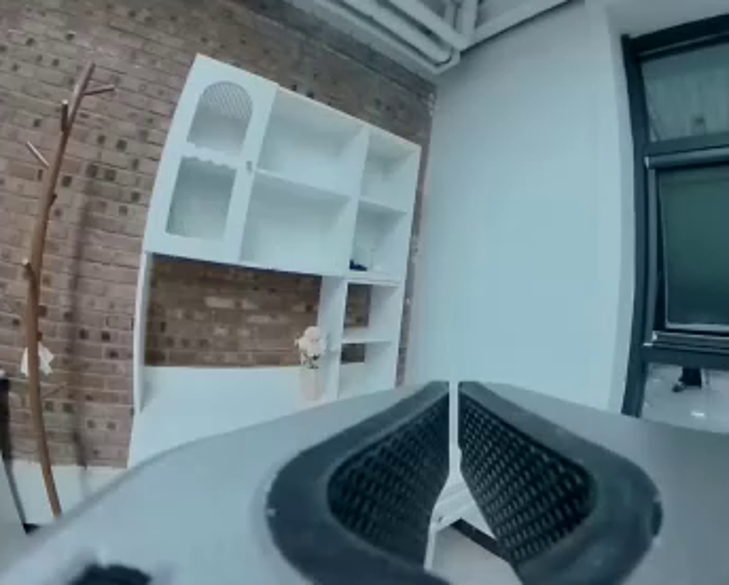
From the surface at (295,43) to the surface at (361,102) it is 18.3 in.
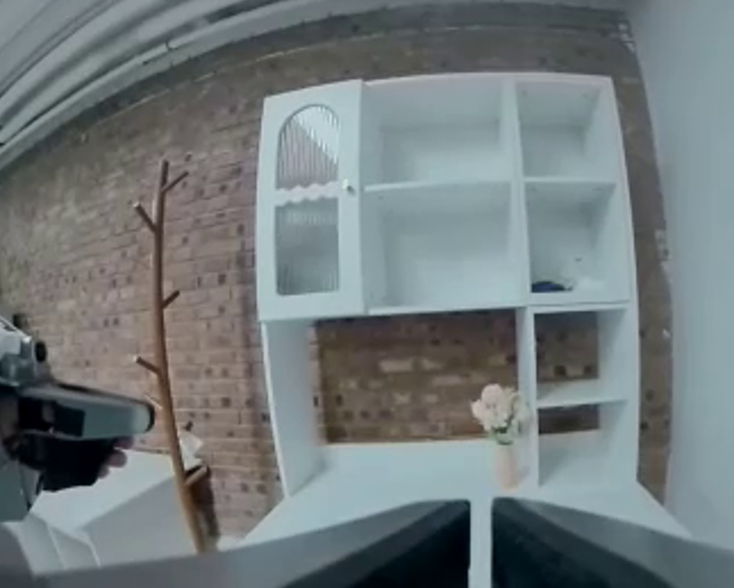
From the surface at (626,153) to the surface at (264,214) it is 49.1 in.
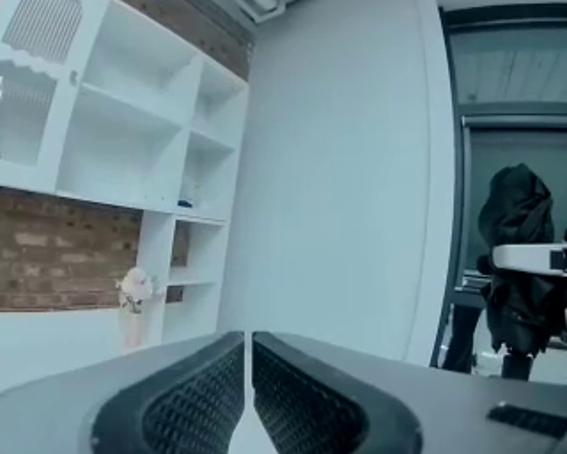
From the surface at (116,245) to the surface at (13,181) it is 23.4 in.
